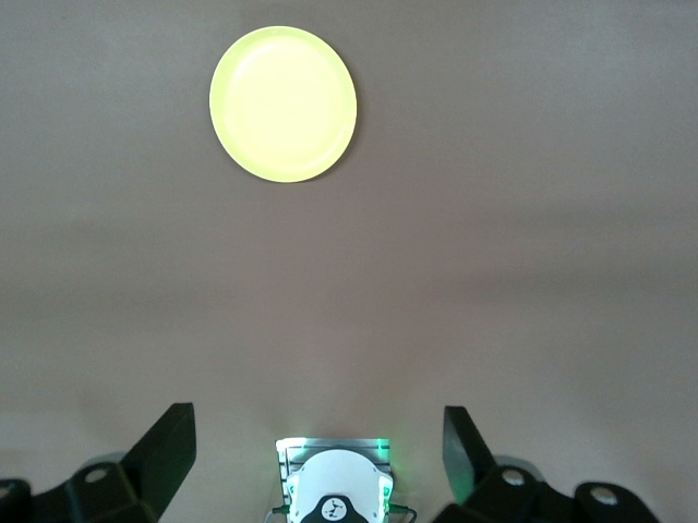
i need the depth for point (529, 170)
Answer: About 555 millimeters.
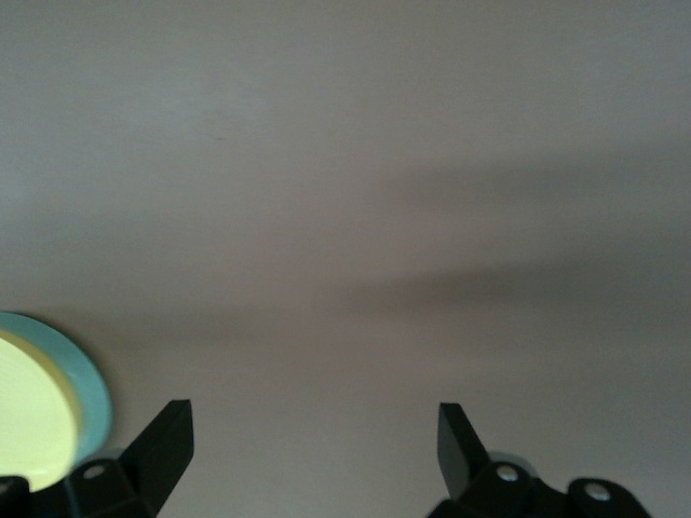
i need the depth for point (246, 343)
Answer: About 371 millimeters.
